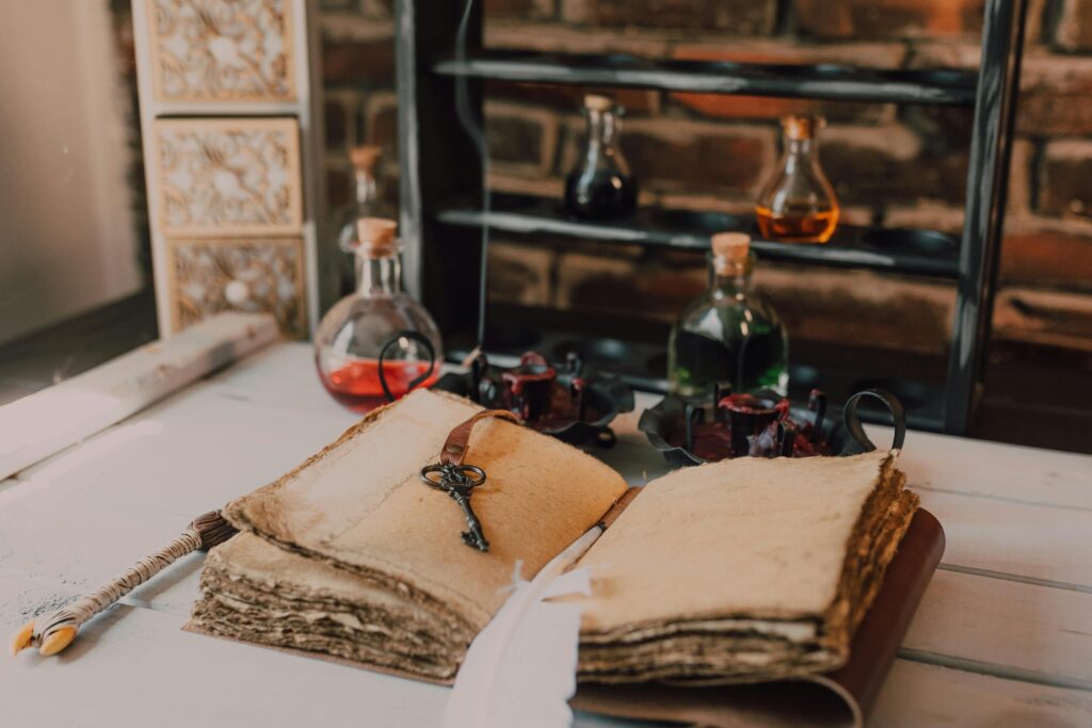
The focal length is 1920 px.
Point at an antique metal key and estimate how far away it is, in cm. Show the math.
Position in the image: (462, 473)
Edge pixels: (463, 543), (466, 420)
Size in pixels = sqrt((466 - 463)^2 + (543 - 420)^2) = 123 px
Actual size ≈ 5.6 cm
Depth = focal length * actual size / size in pixels = 1920 * 5.6 / 123 = 87.4 cm
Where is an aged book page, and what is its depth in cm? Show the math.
Position in the image: (421, 518)
Edge pixels: (225, 512), (625, 489)
Size in pixels = sqrt((625 - 225)^2 + (512 - 489)^2) = 401 px
Actual size ≈ 18.0 cm
Depth = focal length * actual size / size in pixels = 1920 * 18.0 / 401 = 86.2 cm
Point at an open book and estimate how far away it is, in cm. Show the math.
Position in the image: (535, 500)
Edge pixels: (219, 549), (890, 560)
Size in pixels = sqrt((890 - 219)^2 + (560 - 549)^2) = 671 px
Actual size ≈ 28.7 cm
Depth = focal length * actual size / size in pixels = 1920 * 28.7 / 671 = 82.1 cm
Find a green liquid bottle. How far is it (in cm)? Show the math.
Position in the image: (728, 330)
Edge pixels: (724, 383), (737, 232)
Size in pixels = sqrt((737 - 724)^2 + (383 - 232)^2) = 152 px
Actual size ≈ 8.4 cm
Depth = focal length * actual size / size in pixels = 1920 * 8.4 / 152 = 106.1 cm
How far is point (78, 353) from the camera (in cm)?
123.4
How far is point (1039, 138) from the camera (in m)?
1.194
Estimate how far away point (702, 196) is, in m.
1.289
